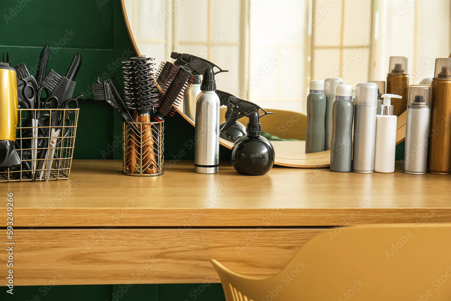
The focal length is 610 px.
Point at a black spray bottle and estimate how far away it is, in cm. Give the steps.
Pixel: (252, 143)
Edge pixels: (241, 99), (257, 175)
Size in the image = sqrt((257 - 241)^2 + (175 - 99)^2) = 78 px
Real size: about 16.2 cm
Distance = focal length * real size / size in the image = 610 * 16.2 / 78 = 126.7 cm
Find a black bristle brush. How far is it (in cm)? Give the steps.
Pixel: (142, 108)
Edge pixels: (139, 57), (144, 173)
Size in the image = sqrt((144 - 139)^2 + (173 - 57)^2) = 116 px
Real size: about 23.6 cm
Distance = focal length * real size / size in the image = 610 * 23.6 / 116 = 124.1 cm
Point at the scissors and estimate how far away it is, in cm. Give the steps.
Pixel: (57, 127)
Edge pixels: (45, 181), (63, 101)
Size in the image = sqrt((63 - 45)^2 + (181 - 101)^2) = 82 px
Real size: about 16.1 cm
Distance = focal length * real size / size in the image = 610 * 16.1 / 82 = 119.8 cm
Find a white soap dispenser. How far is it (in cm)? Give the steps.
Pixel: (386, 136)
Edge pixels: (383, 172), (388, 94)
Size in the image = sqrt((388 - 383)^2 + (172 - 94)^2) = 78 px
Real size: about 17.0 cm
Distance = focal length * real size / size in the image = 610 * 17.0 / 78 = 132.9 cm
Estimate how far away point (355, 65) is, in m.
1.45
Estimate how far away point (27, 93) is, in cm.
118.9
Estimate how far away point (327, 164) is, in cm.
138.5
